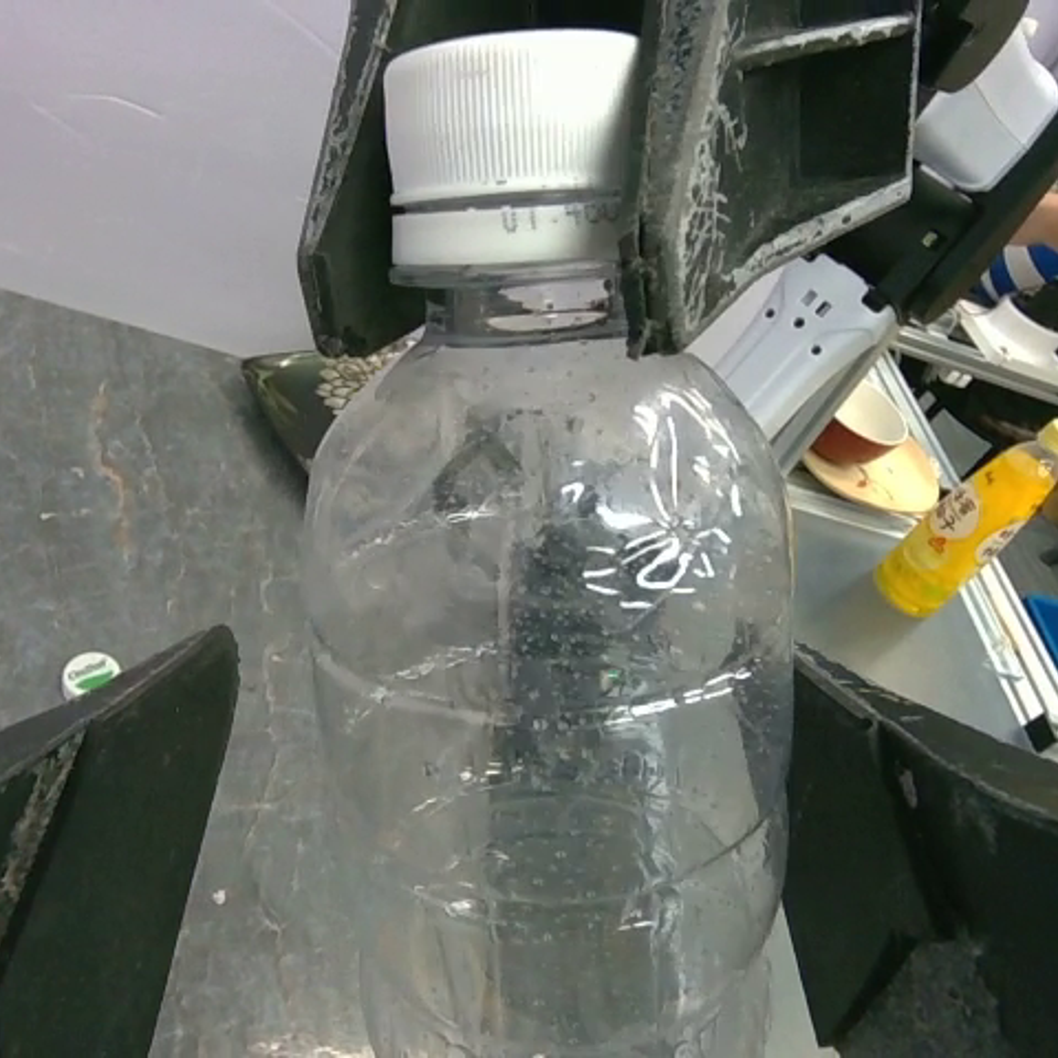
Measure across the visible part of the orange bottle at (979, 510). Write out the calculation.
True size ≈ 6.1 cm
Endpoints: (957, 487), (1008, 539)
Size in pixels = sqrt((1008 - 957)^2 + (539 - 487)^2) = 73 px
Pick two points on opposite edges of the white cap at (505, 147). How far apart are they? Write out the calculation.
True size ≈ 2.5 cm
Endpoints: (389, 153), (625, 142)
Size in pixels = sqrt((625 - 389)^2 + (153 - 142)^2) = 236 px
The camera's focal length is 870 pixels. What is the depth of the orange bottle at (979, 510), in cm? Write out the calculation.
Distance from the camera = focal length * true size / size in pixels = 870 * 6.1 / 73 = 72.7 cm
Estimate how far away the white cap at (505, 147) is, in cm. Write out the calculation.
Distance from the camera = focal length * true size / size in pixels = 870 * 2.5 / 236 = 9.2 cm
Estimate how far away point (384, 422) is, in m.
0.09
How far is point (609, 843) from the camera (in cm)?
9.0
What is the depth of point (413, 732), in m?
0.09
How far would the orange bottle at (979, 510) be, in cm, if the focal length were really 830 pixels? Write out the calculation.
Distance from the camera = focal length * true size / size in pixels = 830 * 6.1 / 73 = 69.4 cm
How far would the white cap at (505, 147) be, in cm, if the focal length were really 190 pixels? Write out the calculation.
Distance from the camera = focal length * true size / size in pixels = 190 * 2.5 / 236 = 2.0 cm
